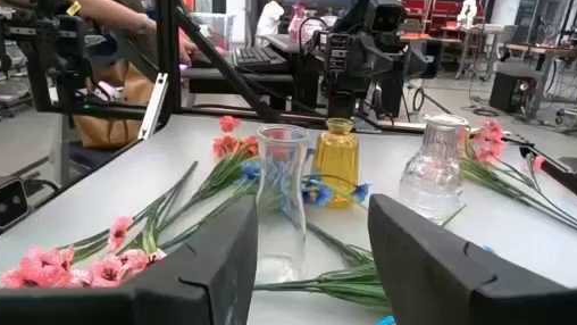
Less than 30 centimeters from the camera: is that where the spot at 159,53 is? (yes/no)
no
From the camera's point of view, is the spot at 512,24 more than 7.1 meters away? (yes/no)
no
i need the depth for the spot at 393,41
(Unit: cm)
54.4 centimeters
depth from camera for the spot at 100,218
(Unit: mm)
404 millimeters
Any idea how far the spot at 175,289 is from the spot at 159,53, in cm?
75.2 centimeters
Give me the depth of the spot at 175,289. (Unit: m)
0.056 meters
